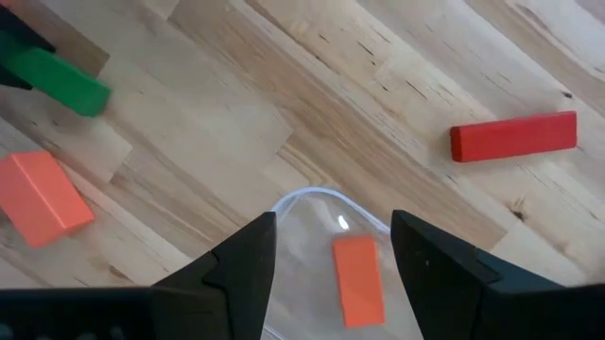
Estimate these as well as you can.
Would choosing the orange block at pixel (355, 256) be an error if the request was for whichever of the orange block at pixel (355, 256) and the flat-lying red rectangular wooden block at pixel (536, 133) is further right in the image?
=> yes
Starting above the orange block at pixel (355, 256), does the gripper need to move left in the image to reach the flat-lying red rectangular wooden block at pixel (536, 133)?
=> no
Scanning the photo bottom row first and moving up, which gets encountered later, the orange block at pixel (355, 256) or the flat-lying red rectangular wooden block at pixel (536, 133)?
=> the flat-lying red rectangular wooden block
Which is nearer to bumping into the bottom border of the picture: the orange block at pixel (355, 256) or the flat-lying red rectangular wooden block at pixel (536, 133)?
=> the orange block
